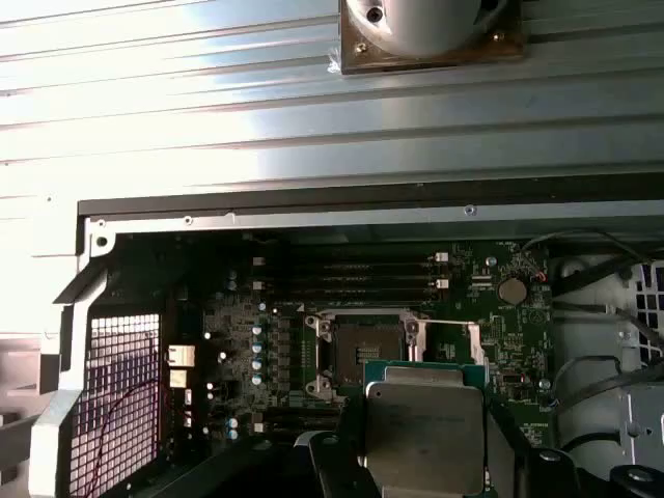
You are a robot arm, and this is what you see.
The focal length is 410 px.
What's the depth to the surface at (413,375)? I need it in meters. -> 0.153 m.
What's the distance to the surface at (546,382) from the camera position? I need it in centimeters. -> 30.8 cm.
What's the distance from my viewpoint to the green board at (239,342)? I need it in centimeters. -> 35.2 cm.
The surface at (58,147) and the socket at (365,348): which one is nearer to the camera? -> The socket at (365,348).
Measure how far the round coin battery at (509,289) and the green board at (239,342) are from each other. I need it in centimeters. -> 22.4 cm.
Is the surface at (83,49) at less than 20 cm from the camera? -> No.
